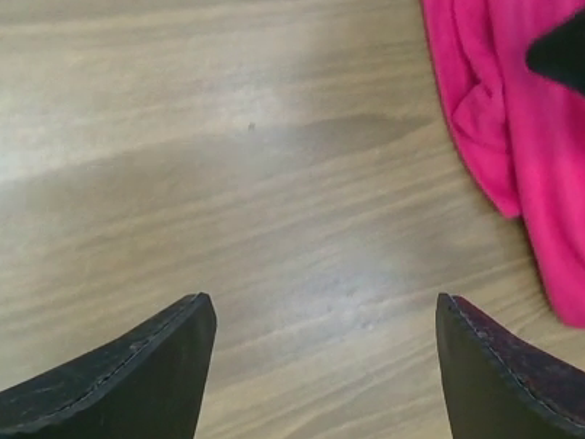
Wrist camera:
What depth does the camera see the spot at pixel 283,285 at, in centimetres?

26.5 centimetres.

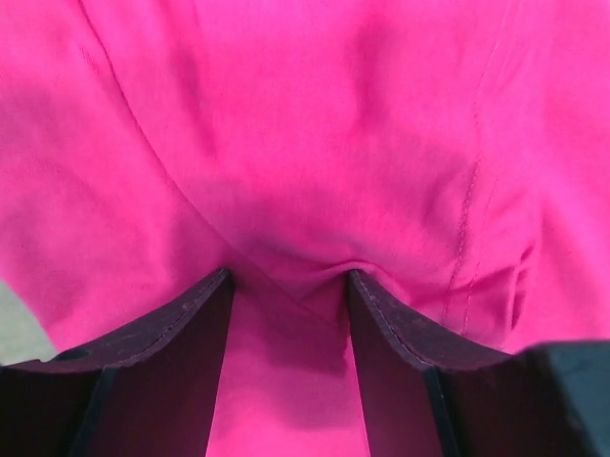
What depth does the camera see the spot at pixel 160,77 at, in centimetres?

13.8 centimetres.

